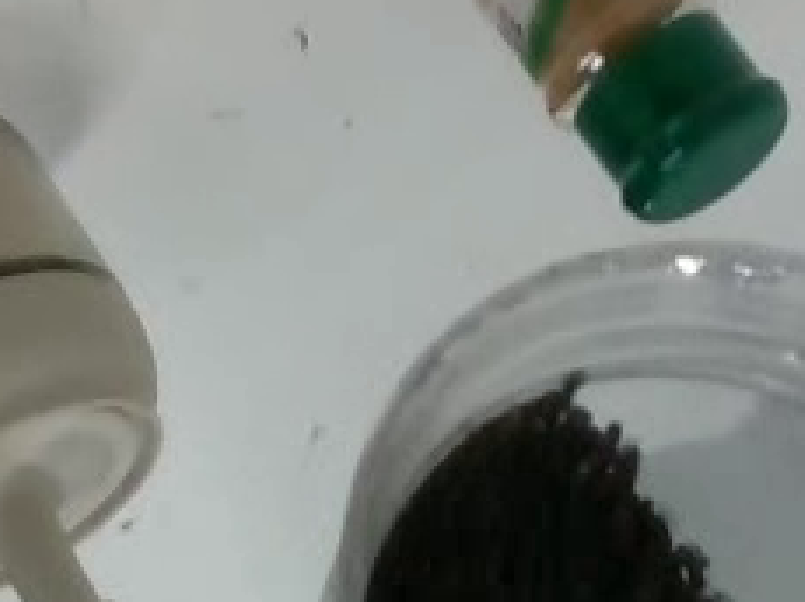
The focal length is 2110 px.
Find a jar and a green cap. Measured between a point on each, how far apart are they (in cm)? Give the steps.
Jar: at (617, 33), depth ≈ 39.8 cm
Green cap: at (680, 113), depth ≈ 39.2 cm
Offset across the image ≈ 2.0 cm
Depth offset = 39.8 - 39.2 = 0.6 cm
Total distance = sqrt(offset across the image^2 + depth offset^2) = sqrt(2.0^2 + 0.6^2) = 2.1 cm
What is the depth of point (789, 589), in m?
0.19
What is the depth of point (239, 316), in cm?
58.9
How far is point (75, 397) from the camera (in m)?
0.39
